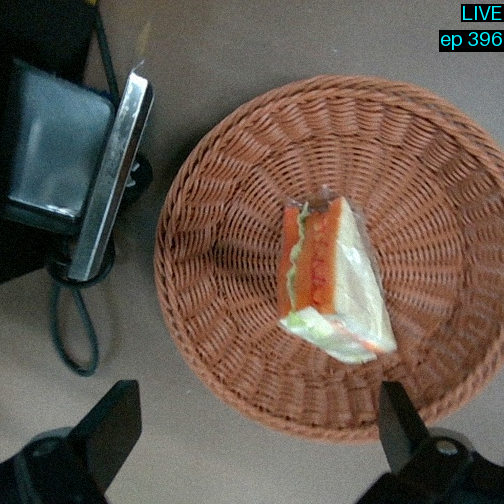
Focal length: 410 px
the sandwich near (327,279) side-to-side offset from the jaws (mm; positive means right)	33
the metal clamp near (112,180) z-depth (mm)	282
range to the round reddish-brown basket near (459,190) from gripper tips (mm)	236
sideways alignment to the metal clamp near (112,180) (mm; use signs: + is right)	-113
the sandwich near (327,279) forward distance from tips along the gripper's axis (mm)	93
